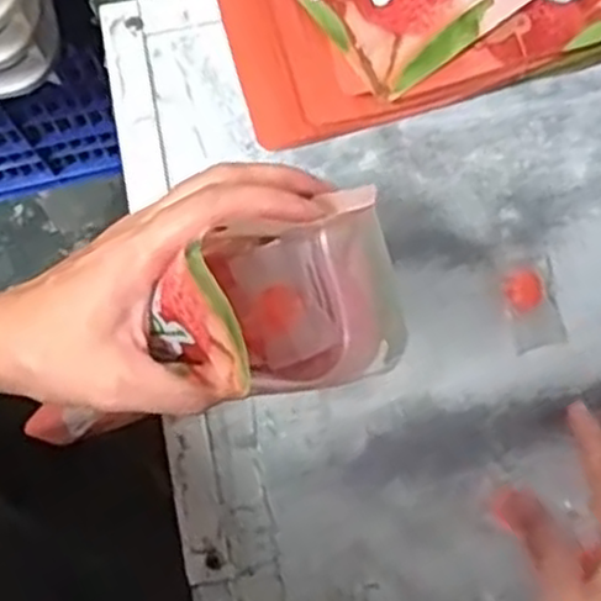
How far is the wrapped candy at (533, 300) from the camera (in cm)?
52.8
